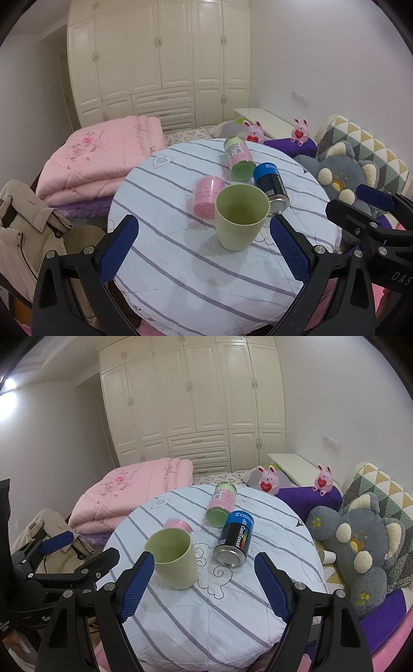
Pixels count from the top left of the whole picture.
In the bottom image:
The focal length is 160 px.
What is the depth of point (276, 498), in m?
0.48
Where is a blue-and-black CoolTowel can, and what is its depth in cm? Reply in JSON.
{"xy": [235, 540], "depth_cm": 28.5}
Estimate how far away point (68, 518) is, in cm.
198.6
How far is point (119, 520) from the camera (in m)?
0.95
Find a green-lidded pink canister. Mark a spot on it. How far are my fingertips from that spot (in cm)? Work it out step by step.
Where the fingertips would meet: pixel (204, 557), depth ≈ 12.9 cm
Green-lidded pink canister: pixel (222, 504), depth ≈ 38.1 cm
Forward = object depth − fingertip depth = 38.1 − 12.9 = 25.2 cm
Right of the fingertips ≈ 4.4 cm
Down from the fingertips ≈ -5.8 cm
Total distance = √(forward² + right² + down²) = √(25.2² + 4.4² + (-5.8)²) = 26.2 cm
